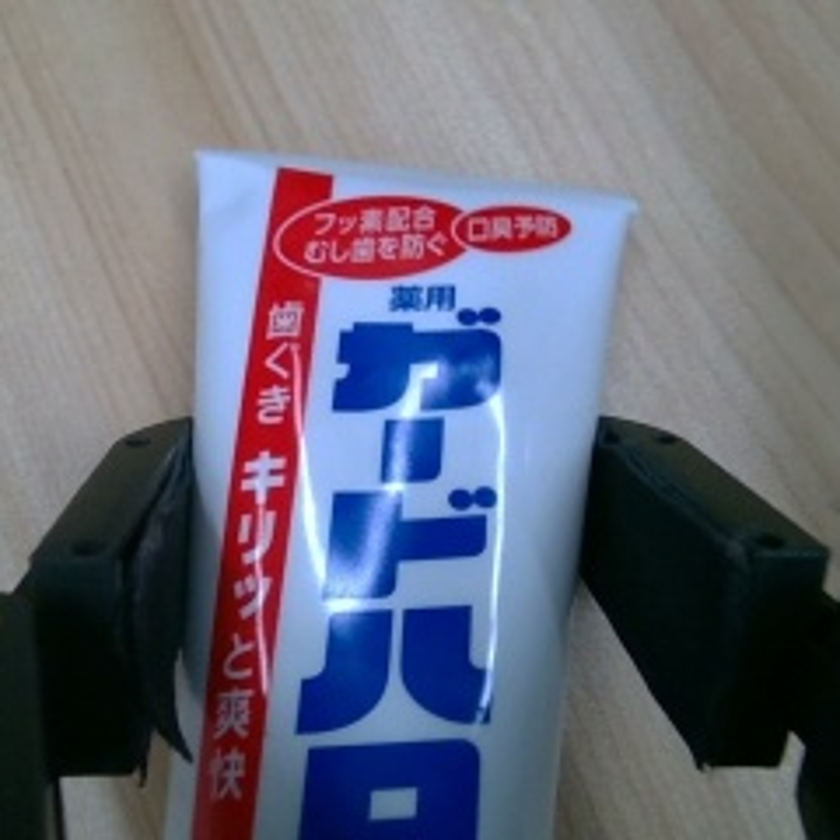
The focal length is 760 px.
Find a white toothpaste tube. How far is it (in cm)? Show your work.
Location: (407, 288)
Edges: (202, 494), (579, 513)
Apparent size = sqrt((579 - 202)^2 + (513 - 494)^2) = 377 px
Physical size: about 4.2 cm
Depth = focal length * physical size / apparent size = 760 * 4.2 / 377 = 8.5 cm
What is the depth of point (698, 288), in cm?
11.6
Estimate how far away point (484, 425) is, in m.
0.08
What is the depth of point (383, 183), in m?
0.09
